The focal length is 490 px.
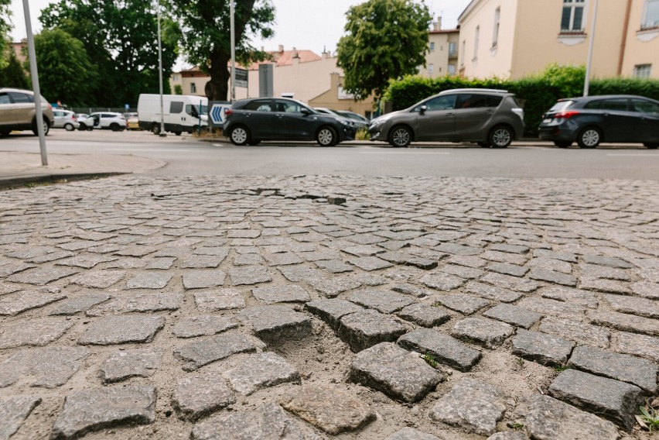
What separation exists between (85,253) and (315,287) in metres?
1.74

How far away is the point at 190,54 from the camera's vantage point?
24.3m

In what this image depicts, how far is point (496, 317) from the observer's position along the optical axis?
231 centimetres

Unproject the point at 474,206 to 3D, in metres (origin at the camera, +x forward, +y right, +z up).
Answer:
(5.55, 1.66, 0.15)

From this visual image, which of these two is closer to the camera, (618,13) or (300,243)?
(300,243)

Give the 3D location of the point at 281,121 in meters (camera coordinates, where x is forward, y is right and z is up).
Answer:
(16.00, -1.59, 3.25)

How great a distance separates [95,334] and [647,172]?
10254 millimetres

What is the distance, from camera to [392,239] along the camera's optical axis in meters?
3.89

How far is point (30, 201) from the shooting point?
220 inches

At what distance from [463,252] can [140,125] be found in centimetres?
3061

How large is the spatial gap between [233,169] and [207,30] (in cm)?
1611

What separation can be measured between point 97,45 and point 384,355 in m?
66.0

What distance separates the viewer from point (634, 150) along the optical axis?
15102 millimetres

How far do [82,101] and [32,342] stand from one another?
60255 millimetres

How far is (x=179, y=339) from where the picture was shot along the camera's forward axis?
205cm

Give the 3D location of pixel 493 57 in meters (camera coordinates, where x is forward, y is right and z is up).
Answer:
(28.58, 9.64, 9.54)

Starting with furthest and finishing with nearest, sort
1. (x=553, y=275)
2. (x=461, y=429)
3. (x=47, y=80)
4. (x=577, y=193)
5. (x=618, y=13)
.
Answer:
(x=47, y=80), (x=618, y=13), (x=577, y=193), (x=553, y=275), (x=461, y=429)

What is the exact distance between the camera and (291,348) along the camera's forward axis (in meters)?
2.09

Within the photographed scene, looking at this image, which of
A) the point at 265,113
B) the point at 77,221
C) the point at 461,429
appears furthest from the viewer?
the point at 265,113

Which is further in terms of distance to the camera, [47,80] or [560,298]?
[47,80]

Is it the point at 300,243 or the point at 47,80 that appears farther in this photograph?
the point at 47,80

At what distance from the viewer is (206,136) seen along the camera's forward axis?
20688 millimetres

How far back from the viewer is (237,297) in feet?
8.35
